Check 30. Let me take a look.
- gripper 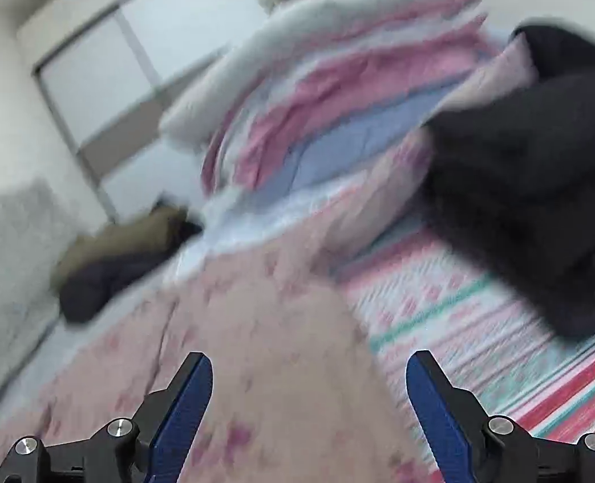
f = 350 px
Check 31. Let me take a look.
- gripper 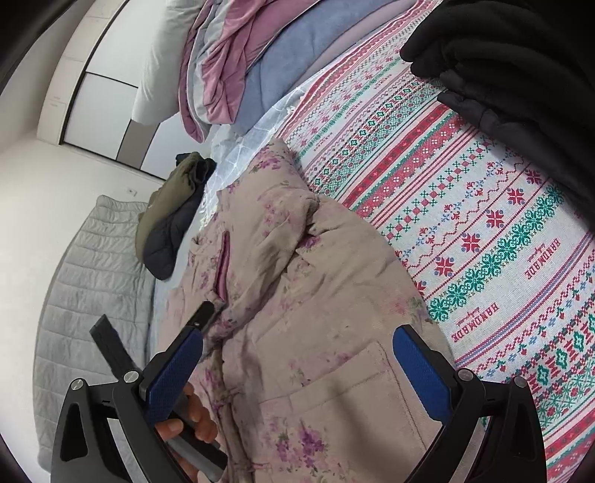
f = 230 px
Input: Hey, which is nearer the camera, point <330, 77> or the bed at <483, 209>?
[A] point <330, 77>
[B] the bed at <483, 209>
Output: [B]
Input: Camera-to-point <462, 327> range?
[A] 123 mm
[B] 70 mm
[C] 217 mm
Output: [A]
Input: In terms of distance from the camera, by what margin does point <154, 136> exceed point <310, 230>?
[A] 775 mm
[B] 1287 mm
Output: [B]
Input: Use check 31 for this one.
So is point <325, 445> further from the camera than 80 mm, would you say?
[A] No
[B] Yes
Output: [B]
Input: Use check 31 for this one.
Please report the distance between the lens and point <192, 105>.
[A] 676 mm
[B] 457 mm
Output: [B]
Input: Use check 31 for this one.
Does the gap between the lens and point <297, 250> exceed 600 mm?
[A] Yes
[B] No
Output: [B]
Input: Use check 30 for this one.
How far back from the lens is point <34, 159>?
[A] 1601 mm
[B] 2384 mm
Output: [A]
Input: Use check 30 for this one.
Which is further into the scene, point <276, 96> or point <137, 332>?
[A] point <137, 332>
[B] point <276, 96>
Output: [B]
